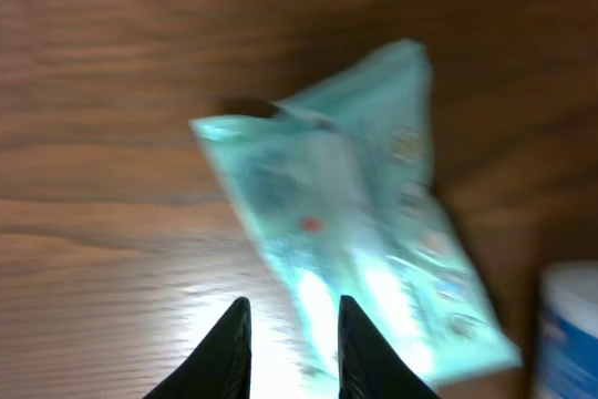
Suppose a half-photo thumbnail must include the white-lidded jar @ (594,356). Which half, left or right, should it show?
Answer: right
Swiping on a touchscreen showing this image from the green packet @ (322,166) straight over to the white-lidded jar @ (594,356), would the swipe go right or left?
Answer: right
